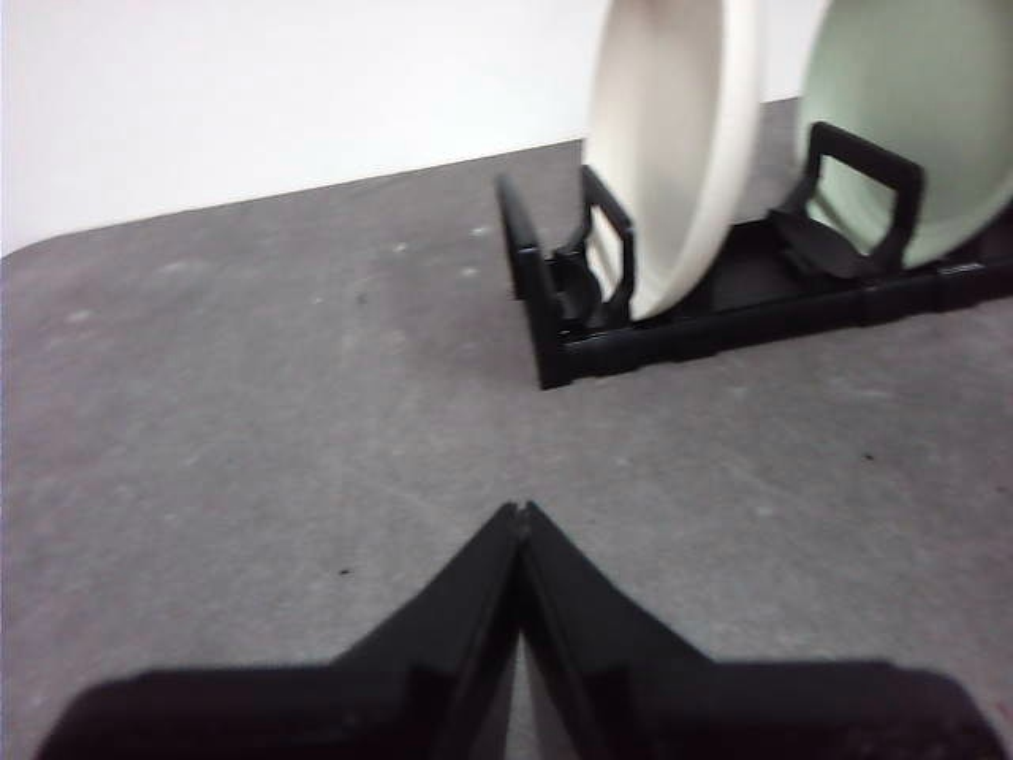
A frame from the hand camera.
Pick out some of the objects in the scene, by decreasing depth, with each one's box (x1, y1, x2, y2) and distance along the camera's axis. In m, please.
black dish rack: [497, 122, 1013, 390], 0.426 m
white plate: [584, 0, 760, 320], 0.386 m
light green plate: [798, 0, 1013, 268], 0.382 m

